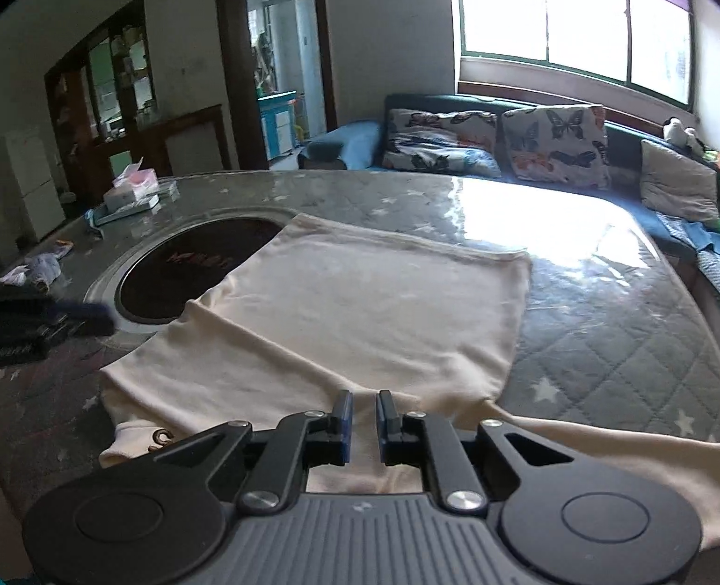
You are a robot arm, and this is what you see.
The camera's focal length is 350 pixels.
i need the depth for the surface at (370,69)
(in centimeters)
190.9 cm.
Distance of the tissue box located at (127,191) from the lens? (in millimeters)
627 mm.
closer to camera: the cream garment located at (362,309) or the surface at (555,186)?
The cream garment located at (362,309).
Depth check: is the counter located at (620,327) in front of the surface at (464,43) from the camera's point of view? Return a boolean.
True
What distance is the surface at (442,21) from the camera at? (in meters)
1.587 m.
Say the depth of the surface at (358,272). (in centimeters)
34.6 cm.
